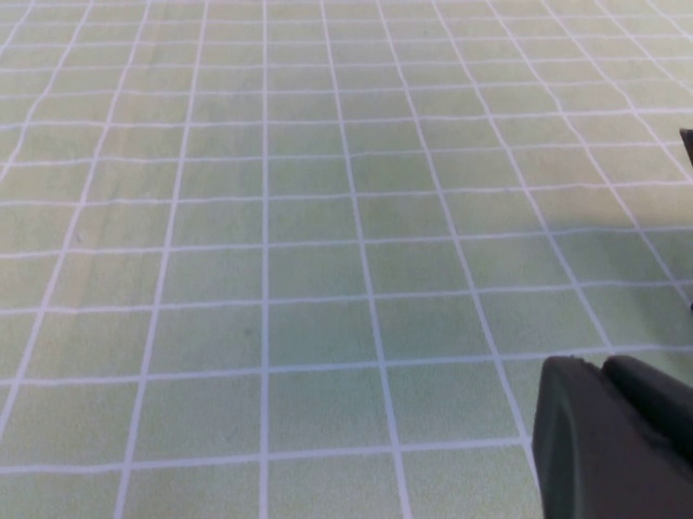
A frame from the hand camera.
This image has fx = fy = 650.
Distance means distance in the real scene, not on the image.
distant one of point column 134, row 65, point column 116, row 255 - point column 134, row 65
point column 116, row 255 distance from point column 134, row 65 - 215mm
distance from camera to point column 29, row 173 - 383mm
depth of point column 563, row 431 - 88mm
